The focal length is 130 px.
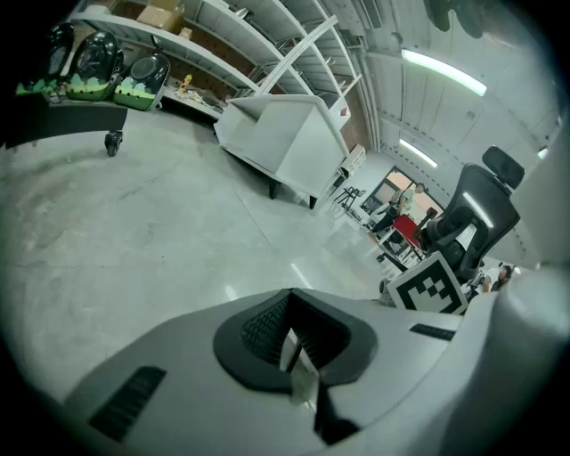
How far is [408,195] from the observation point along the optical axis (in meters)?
2.213

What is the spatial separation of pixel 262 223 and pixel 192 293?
0.245 metres

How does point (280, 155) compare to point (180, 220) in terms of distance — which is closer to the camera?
point (180, 220)

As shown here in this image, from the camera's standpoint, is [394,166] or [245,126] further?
[394,166]

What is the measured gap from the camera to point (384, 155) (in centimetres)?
436.1

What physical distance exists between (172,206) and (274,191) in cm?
39.1

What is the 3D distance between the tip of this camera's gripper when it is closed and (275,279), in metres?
0.140

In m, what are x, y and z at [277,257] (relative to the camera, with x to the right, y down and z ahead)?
(-0.027, 0.072, 0.290)

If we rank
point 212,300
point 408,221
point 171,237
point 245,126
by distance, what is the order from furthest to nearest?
point 408,221, point 245,126, point 171,237, point 212,300

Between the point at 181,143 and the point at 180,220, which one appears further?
the point at 181,143

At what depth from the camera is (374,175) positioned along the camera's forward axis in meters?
4.615

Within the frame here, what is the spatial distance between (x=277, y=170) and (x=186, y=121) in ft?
3.785

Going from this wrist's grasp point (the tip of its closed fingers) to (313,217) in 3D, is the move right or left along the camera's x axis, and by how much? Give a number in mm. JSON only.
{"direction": "right", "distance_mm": 128}

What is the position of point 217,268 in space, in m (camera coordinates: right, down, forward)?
(-0.107, 0.065, 0.182)

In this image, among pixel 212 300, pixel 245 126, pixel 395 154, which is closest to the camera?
pixel 212 300

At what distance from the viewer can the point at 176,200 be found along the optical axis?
0.221 meters

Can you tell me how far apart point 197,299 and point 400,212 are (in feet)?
10.509

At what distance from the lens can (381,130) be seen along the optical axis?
349.6cm

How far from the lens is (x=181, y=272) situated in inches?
5.53

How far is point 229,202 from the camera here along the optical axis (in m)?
0.338

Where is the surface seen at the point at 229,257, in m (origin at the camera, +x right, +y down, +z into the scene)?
(-0.101, 0.055, 0.211)

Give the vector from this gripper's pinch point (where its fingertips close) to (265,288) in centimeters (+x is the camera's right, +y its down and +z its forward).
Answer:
(-4.7, 5.1, 9.9)

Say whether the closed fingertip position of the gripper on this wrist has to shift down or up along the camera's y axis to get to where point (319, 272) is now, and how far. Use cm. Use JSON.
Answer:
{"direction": "down", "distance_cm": 7.3}

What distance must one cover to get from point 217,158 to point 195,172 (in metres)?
0.256

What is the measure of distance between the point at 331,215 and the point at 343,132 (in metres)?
3.170

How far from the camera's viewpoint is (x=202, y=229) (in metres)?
0.217

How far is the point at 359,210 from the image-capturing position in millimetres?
4981
